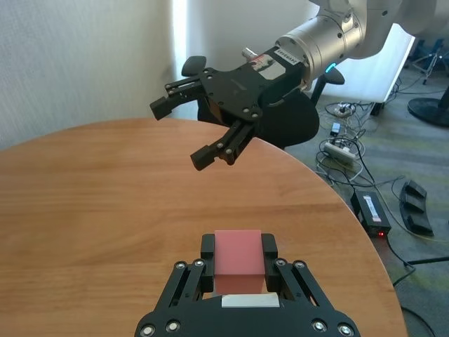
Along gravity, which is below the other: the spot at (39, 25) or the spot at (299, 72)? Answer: the spot at (39, 25)
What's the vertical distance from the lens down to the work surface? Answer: 26.8 cm
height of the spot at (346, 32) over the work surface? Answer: 19.6 cm
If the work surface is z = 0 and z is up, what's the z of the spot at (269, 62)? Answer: 17.1 cm
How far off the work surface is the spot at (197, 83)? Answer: 15.2 cm
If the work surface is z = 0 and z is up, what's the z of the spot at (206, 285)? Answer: 13.4 cm
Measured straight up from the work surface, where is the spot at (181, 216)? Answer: 0.0 cm
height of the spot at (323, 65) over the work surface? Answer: 16.9 cm
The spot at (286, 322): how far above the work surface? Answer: 15.9 cm
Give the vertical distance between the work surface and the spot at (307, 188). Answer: 0.0 cm
